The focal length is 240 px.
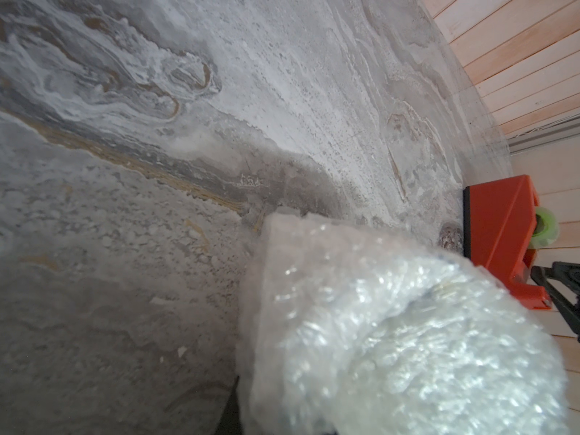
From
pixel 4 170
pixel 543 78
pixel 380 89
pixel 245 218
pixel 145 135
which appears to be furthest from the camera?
pixel 543 78

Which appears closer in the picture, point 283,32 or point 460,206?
point 283,32

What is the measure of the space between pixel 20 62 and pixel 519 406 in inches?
8.32

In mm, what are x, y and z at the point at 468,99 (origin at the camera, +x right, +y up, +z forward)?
(314, 195, 450)

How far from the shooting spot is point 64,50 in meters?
0.086

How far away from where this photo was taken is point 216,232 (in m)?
0.113

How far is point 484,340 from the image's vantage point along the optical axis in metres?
0.100

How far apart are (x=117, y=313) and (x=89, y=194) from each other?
0.041m

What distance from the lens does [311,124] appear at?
0.553 ft

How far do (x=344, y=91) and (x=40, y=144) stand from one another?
19.1 cm

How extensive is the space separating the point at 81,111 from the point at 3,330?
7.1 centimetres

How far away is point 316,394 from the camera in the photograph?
0.228 feet

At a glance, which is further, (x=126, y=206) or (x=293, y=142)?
(x=293, y=142)

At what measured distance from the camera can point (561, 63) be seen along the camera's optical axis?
0.472 meters

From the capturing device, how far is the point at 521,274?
0.958 ft

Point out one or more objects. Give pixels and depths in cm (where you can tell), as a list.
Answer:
- bubble wrap [388,319]
- red tape dispenser [500,225]: 30.7 cm

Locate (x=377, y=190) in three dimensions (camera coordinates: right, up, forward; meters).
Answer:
(0.074, 0.021, 0.211)

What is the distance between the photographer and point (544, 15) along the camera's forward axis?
397mm
